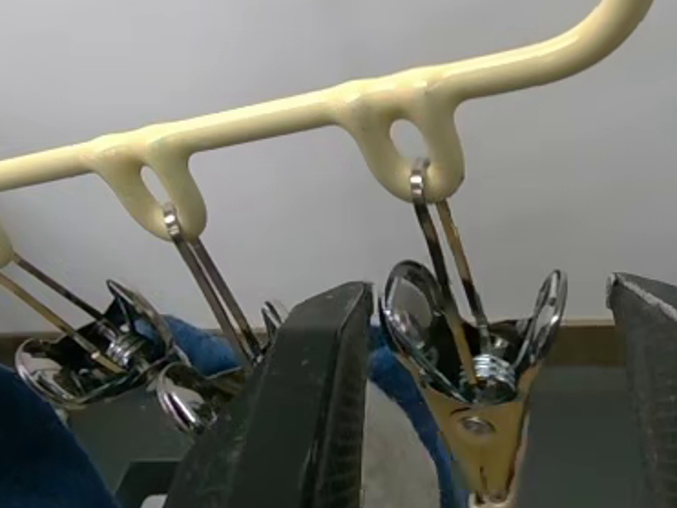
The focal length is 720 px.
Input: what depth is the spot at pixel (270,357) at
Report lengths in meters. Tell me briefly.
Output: 0.082 metres, roughly.
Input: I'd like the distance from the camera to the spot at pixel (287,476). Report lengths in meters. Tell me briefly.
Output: Depth: 0.065 metres.
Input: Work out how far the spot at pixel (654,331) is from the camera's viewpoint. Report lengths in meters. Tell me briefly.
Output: Close to 0.084 metres.
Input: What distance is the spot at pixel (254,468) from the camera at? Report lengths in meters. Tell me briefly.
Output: 0.066 metres.
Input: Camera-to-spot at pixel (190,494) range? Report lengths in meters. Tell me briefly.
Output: I'd estimate 0.067 metres.
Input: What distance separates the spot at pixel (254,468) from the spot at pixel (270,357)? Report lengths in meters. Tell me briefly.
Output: Estimated: 0.018 metres.
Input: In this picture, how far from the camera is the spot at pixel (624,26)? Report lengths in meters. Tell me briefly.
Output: The spot at pixel (624,26) sits about 0.119 metres away.
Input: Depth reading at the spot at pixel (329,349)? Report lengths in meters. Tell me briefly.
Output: Around 0.079 metres.
